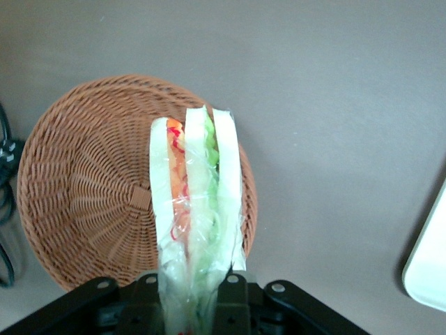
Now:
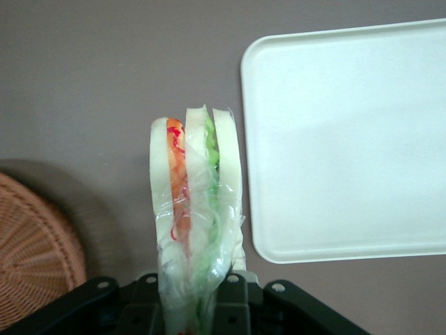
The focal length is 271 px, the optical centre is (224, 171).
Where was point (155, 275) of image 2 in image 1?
on the gripper
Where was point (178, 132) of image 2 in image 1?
moved
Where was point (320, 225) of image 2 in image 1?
out of view
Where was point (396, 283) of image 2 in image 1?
out of view
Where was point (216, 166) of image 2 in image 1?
moved
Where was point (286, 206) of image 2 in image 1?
out of view
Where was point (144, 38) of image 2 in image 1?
[396, 42]
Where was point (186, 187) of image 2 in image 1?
moved
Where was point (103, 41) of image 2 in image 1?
[355, 28]
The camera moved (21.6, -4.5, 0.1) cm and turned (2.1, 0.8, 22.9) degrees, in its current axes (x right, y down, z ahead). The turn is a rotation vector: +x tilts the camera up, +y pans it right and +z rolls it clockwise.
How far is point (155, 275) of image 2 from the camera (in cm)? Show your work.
Match in image 1: it moves with the camera, so can't triangulate
Estimated depth ≈ 11.8 cm
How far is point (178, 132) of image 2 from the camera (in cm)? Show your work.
Match in image 1: it moved, so can't triangulate
Estimated depth ≈ 16.0 cm
